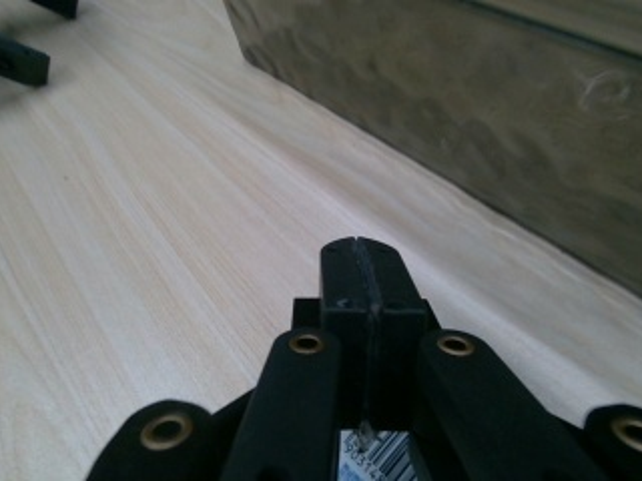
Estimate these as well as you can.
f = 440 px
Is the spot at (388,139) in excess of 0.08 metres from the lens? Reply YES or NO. YES
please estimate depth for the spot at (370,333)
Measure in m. Maybe 0.075 metres.
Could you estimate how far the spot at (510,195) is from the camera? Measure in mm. About 159 millimetres.
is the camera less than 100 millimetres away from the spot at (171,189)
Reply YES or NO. NO
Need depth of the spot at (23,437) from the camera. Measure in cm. Estimated at 15.2 centimetres.
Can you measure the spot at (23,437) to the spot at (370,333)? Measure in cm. approx 14.9 centimetres
